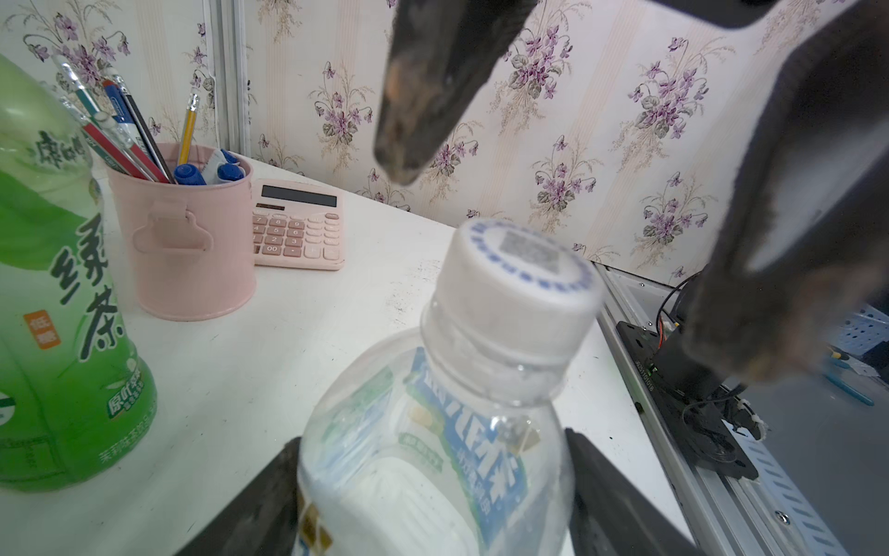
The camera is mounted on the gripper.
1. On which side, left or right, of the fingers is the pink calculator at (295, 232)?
left
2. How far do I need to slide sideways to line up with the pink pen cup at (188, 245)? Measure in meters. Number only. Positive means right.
-0.189
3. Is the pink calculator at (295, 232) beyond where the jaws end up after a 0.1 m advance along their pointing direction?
Yes.
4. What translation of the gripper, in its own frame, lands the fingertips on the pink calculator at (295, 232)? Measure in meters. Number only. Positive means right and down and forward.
[-0.179, 0.044, 0.308]
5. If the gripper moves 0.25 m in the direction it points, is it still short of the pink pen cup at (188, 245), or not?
No.
